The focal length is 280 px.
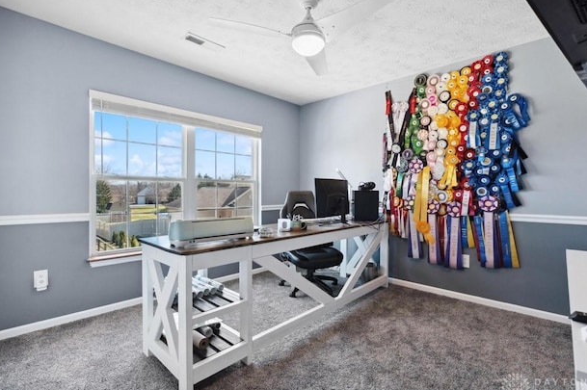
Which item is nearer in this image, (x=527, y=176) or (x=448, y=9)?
(x=448, y=9)

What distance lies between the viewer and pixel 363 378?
1730 millimetres

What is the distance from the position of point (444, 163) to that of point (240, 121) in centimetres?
251

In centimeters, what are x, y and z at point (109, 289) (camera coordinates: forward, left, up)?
(273, 173, -89)

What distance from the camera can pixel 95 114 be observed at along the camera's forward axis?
270 cm

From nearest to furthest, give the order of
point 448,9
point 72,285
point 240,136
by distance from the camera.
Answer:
point 448,9, point 72,285, point 240,136

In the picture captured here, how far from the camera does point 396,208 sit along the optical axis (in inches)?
133

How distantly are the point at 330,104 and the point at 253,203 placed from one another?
184 centimetres

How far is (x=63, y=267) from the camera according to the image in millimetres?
2487

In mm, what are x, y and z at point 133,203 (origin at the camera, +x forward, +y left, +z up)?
(2951, 1636, -88)

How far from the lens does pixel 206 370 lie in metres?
1.66

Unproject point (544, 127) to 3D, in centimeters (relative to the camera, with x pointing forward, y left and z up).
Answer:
(250, -226, 61)

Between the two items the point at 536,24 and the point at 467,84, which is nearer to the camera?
the point at 536,24

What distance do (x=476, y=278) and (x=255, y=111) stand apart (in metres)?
3.33

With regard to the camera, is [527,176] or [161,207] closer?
[527,176]

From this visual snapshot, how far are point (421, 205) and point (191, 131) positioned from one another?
2755 millimetres

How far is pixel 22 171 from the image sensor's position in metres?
2.30

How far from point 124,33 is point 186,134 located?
1081 mm

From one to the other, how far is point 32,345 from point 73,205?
1.09 m

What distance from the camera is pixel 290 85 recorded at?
3.69 meters

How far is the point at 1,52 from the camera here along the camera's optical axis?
2.20 m

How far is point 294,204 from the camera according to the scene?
3222 millimetres

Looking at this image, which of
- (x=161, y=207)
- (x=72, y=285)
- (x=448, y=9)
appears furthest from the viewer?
(x=161, y=207)
